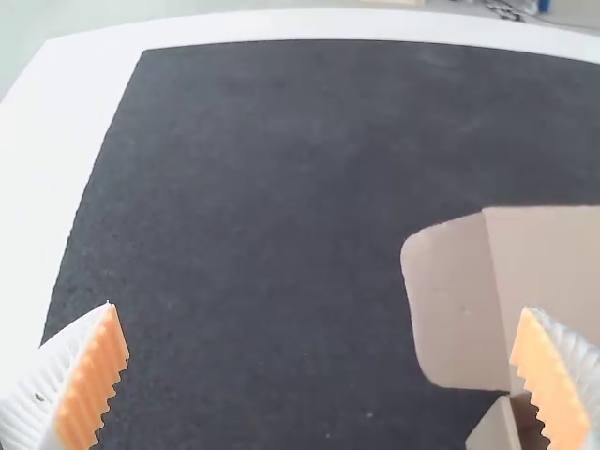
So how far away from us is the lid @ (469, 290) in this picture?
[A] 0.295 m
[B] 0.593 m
[A]

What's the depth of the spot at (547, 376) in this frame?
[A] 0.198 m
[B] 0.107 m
[B]

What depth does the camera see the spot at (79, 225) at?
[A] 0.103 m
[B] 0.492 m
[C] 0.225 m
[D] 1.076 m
[B]

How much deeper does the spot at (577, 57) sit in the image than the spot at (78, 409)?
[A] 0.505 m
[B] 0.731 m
[B]

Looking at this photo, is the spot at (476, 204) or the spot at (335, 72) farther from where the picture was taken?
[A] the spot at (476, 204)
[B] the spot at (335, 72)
[B]

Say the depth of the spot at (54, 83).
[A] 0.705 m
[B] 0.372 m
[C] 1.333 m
[A]

